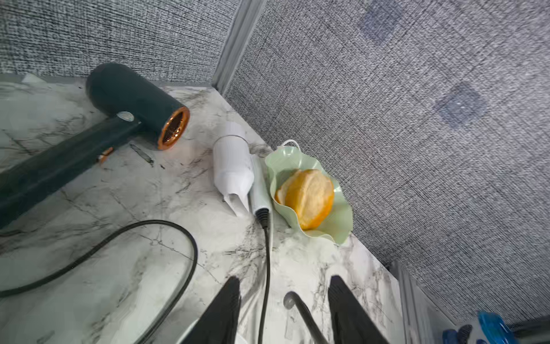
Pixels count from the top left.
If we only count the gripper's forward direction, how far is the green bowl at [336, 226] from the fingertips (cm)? 23.0
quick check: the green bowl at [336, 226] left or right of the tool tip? right
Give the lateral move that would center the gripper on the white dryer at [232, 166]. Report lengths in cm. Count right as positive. -7.4
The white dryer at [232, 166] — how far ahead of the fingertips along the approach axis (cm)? 20.4
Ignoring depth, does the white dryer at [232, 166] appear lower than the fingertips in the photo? no
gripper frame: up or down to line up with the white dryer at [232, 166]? down
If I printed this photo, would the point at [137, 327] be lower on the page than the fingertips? yes
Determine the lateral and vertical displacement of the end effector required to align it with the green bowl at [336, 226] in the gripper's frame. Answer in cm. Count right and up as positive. (10.8, -16.5)
